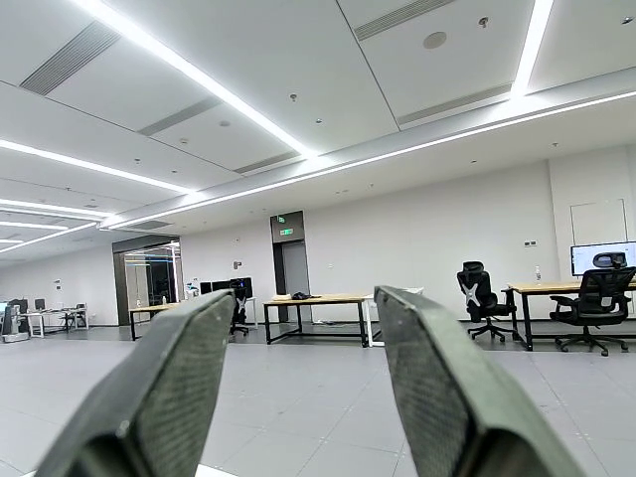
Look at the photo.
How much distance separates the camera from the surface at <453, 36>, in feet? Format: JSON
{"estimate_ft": 6.8}
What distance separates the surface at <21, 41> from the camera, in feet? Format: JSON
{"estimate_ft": 5.4}
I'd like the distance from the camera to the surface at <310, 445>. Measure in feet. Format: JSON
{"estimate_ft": 5.4}
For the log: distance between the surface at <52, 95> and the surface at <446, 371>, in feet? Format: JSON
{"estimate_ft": 10.0}
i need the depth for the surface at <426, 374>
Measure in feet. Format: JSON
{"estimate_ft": 0.2}
